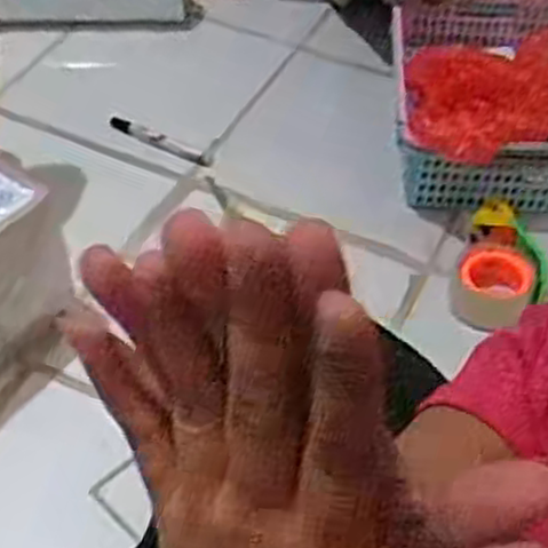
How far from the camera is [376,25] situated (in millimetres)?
1299

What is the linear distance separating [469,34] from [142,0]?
456 millimetres

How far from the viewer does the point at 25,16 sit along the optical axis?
1.270 meters

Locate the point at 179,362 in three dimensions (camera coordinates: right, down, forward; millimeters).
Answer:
(-24, 22, 222)

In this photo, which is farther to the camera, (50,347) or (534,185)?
(534,185)

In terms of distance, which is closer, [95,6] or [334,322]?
[334,322]

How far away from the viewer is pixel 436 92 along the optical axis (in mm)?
968

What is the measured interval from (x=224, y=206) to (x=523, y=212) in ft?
1.138

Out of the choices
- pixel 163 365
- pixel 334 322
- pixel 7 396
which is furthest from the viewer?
pixel 7 396

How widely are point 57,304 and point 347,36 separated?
635mm

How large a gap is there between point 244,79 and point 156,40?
0.156 meters

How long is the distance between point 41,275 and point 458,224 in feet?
1.554

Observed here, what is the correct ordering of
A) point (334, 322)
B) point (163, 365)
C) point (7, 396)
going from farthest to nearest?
point (7, 396), point (163, 365), point (334, 322)

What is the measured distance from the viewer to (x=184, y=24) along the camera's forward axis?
1279mm

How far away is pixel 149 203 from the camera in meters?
1.134

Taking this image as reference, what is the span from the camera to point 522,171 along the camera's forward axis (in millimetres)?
1001

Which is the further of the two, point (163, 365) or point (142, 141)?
point (142, 141)

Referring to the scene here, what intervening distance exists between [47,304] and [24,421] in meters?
0.143

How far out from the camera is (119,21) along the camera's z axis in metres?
1.276

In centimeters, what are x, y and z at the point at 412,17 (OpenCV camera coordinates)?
(17.5, -32.2, 112.7)

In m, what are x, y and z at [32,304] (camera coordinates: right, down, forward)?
(-0.235, 0.030, 0.861)

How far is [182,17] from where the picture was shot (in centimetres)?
127.7

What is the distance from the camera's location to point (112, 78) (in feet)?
4.455
